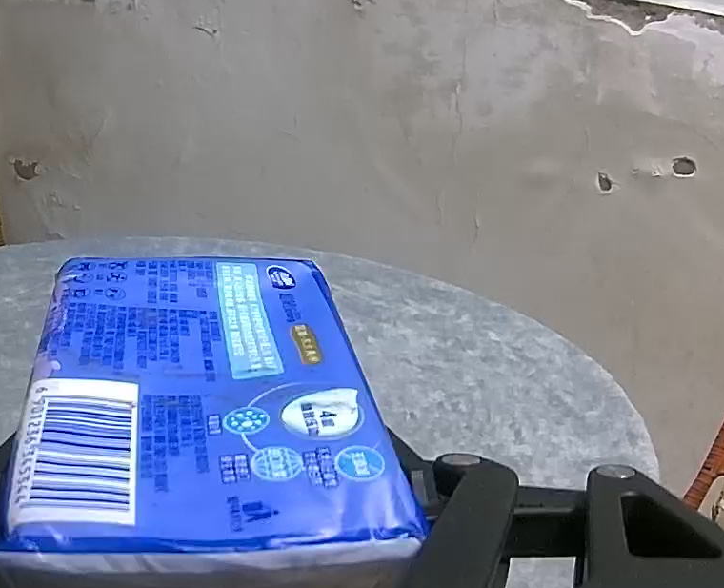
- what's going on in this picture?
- a blue plastic-wrapped pack with a barcode is in front of a black gripper, with a round grey tabletop and a worn, bare wall behind it.
- I'd like the distance from the camera to the surface at (77, 197). I need it in inches. Use a full sentence.
- The distance between the lens and the surface at (77, 197) is 47.0 inches.
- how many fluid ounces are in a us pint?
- there are 16 us fluid ounces in a us pint.
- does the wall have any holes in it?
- yes, a few
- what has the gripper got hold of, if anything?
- it seems to be holding a blue plastic-wrapped pack with a barcode on it.
